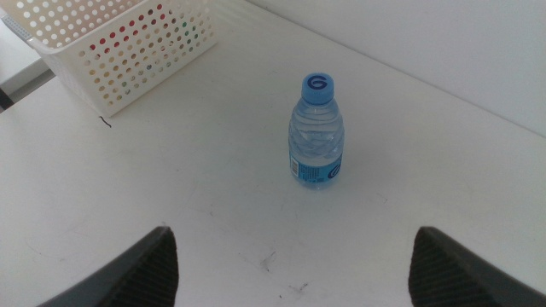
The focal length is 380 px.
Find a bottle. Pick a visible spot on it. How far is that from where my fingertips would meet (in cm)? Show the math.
Where the fingertips would meet: at (291, 259), depth ≈ 11.9 cm
Bottle: at (317, 131), depth ≈ 42.6 cm
Ahead = object depth − fingertip depth = 42.6 − 11.9 = 30.7 cm
Right of the fingertips ≈ 4.8 cm
Down from the fingertips ≈ -5.8 cm
Total distance = √(ahead² + right² + down²) = √(30.7² + 4.8² + (-5.8)²) = 31.6 cm
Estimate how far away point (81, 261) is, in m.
0.463
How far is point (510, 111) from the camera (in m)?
0.530
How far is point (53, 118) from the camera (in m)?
0.599
